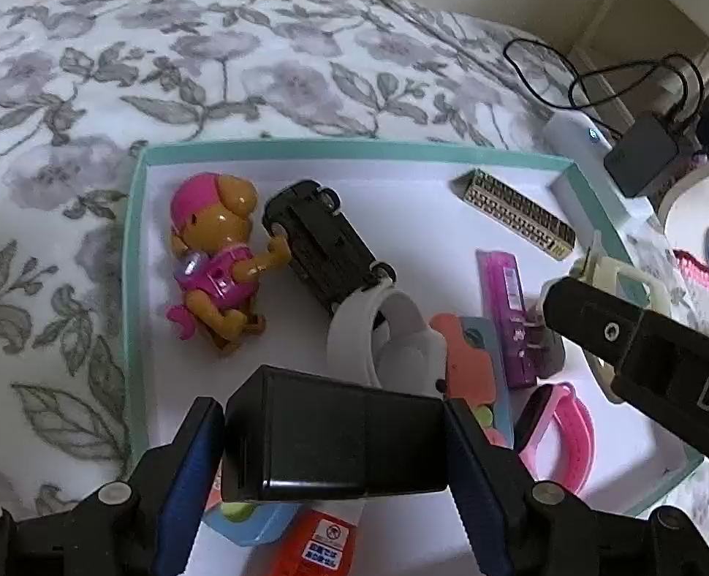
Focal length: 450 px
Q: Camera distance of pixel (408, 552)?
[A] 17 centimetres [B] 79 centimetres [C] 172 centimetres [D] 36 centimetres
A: A
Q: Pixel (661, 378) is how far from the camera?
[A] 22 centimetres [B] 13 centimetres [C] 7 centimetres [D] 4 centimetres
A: C
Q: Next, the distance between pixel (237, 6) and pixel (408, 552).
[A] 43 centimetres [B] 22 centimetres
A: A
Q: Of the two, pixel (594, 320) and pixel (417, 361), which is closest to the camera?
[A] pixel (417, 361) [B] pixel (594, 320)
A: B
